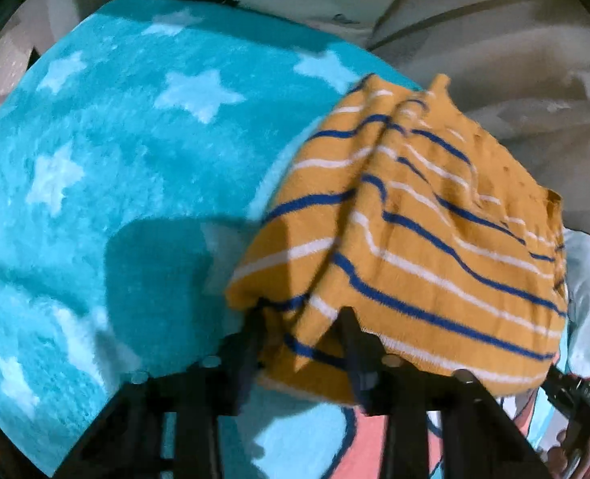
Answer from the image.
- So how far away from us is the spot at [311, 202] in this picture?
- 118mm
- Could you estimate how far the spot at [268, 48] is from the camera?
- 169mm
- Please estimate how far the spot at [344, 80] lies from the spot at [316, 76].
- 26mm
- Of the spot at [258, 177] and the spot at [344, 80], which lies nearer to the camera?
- the spot at [258, 177]
